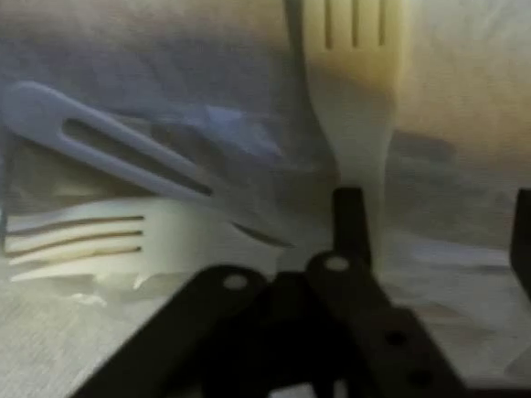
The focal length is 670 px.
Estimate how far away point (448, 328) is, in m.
0.190
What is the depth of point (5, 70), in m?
0.129
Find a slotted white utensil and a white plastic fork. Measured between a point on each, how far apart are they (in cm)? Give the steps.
Slotted white utensil: at (143, 236), depth ~ 15.1 cm
White plastic fork: at (351, 26), depth ~ 13.6 cm
Gap in the image plane ~ 6.4 cm
Depth gap = 15.1 - 13.6 = 1.5 cm
Total distance = sqrt(gap in the image plane**2 + depth gap**2) = sqrt(6.4**2 + 1.5**2) = 6.6 cm
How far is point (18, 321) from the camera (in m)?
0.155
